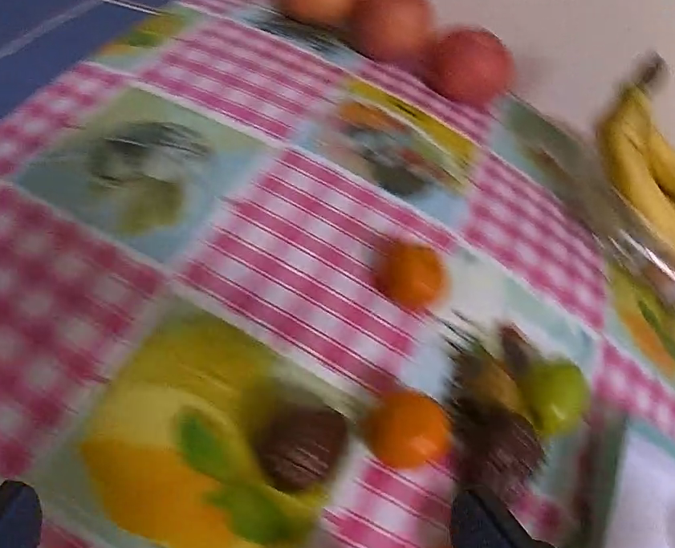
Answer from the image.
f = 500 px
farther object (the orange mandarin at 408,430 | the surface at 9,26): surface at 9,26
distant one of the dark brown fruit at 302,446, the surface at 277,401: surface at 277,401
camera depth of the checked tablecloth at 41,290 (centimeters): 20.5
